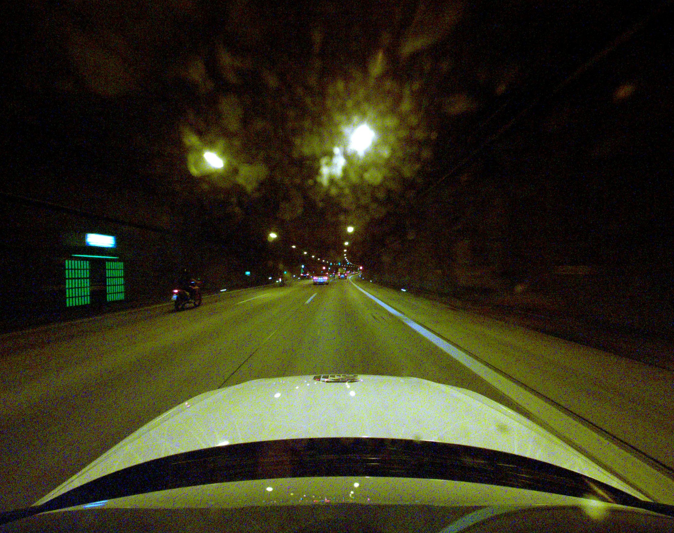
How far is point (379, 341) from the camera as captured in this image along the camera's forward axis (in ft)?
19.7

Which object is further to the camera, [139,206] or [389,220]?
[389,220]

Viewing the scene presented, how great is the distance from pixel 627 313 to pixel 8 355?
1226cm

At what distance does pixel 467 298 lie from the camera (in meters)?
12.4

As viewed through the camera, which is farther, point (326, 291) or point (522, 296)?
point (326, 291)

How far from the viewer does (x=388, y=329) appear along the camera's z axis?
709 centimetres

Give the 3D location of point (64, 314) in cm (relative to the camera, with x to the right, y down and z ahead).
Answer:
(-997, 174, 986)

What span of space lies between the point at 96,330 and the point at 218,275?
16.6m

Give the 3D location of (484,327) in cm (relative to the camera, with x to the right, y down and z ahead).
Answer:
(385, 158, 725)

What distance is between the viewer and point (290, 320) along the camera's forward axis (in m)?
8.79

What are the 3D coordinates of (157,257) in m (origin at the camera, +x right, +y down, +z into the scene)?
(-10.34, -0.51, 15.65)

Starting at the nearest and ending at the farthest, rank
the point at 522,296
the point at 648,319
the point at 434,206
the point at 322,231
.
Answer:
1. the point at 648,319
2. the point at 522,296
3. the point at 434,206
4. the point at 322,231

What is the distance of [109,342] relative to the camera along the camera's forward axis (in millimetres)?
6110

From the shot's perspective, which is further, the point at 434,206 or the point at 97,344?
the point at 434,206

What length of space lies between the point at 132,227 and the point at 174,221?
387cm

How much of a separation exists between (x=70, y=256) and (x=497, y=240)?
1591 cm

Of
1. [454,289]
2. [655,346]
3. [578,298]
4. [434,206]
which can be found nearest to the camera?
[655,346]

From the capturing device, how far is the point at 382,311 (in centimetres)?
1040

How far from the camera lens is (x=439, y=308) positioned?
36.6 feet

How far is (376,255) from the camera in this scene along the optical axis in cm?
4072

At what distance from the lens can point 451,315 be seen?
9.20 metres

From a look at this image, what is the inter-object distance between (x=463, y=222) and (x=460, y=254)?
147 centimetres

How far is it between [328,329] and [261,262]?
31.6 meters
